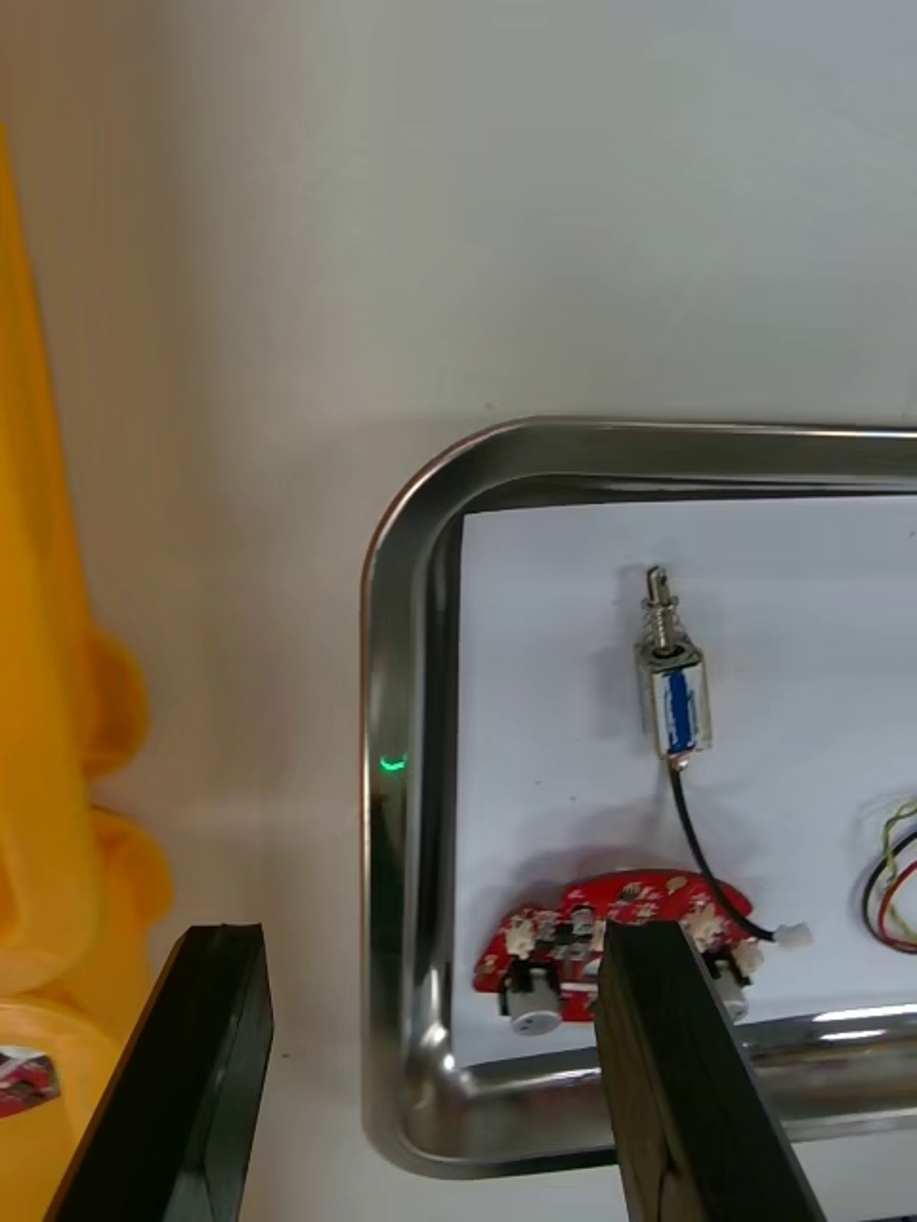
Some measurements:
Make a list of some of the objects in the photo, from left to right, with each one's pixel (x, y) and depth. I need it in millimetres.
metal tray: [426, 1114], 251 mm
red circuit board: [568, 936], 232 mm
thin colored wire: [749, 927], 241 mm
white paper sheet: [803, 613], 211 mm
thin colored wire: [887, 905], 263 mm

